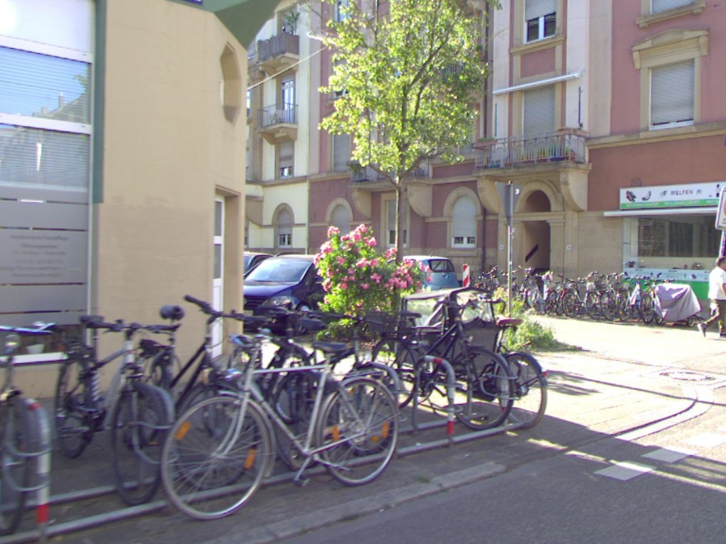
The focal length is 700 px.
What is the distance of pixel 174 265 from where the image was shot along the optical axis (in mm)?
7485

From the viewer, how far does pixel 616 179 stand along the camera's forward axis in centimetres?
2139

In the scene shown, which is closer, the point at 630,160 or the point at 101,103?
the point at 101,103

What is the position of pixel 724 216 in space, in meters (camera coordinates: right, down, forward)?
(8.38, -1.25, 16.20)

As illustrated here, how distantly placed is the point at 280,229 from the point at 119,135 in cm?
2890

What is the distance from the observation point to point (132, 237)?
7179mm

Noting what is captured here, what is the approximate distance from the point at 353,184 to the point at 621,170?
454 inches

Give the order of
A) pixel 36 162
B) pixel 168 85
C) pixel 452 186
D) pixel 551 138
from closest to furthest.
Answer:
pixel 36 162, pixel 168 85, pixel 551 138, pixel 452 186

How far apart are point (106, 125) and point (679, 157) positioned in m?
17.4

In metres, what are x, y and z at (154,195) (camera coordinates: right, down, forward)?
(-2.18, -0.77, 7.33)

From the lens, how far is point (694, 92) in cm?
1971

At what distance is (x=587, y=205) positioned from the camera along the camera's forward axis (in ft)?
72.4

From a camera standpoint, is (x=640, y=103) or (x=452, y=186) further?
(x=452, y=186)

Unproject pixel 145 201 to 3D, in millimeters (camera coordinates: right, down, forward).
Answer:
(-2245, -705, 7247)

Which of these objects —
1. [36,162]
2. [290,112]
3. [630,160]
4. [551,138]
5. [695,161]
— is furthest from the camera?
[290,112]

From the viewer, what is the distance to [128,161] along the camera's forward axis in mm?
7133

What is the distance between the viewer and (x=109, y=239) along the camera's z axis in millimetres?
7044

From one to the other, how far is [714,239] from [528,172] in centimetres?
836

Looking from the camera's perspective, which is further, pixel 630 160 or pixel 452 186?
pixel 452 186

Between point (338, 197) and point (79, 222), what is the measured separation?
82.4ft

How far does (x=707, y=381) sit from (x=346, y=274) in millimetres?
5289

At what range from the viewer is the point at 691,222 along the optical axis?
24.4m

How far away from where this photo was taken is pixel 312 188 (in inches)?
1319
